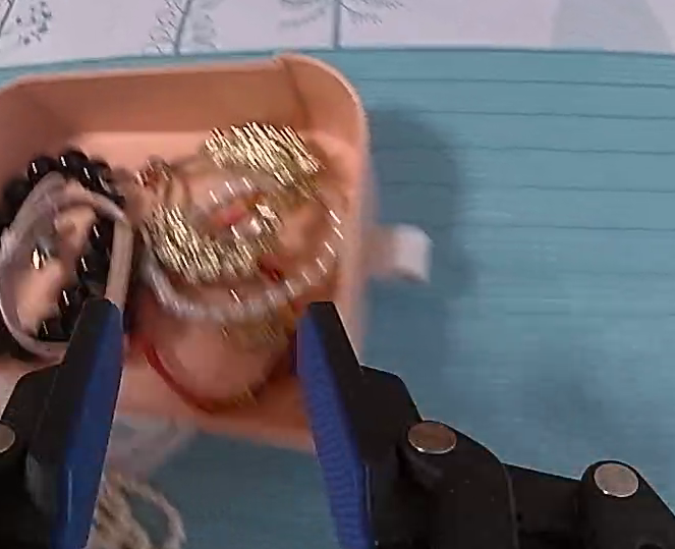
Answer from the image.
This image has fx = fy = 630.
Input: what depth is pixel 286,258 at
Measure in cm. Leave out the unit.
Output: 23.9
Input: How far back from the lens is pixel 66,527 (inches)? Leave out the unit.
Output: 2.7
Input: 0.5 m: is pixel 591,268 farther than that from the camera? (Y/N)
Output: N
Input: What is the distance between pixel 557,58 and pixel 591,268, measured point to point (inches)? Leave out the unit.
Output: 3.9
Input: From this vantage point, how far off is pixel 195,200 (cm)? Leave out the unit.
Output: 25.6
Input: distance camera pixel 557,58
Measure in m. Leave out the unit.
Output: 0.258
